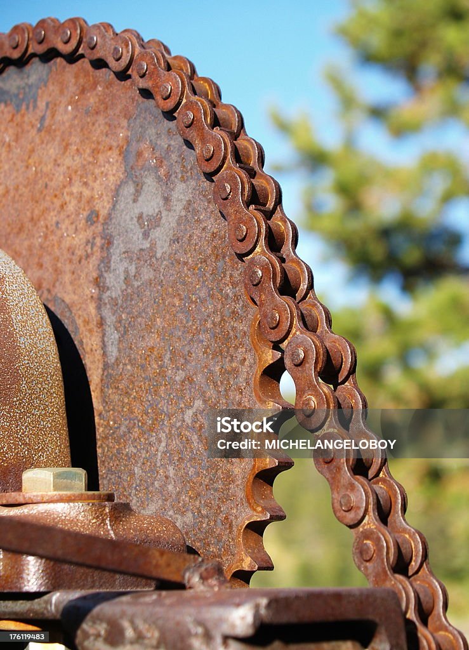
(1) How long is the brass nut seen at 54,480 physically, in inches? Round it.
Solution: 1
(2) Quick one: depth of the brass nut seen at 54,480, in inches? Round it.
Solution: 21
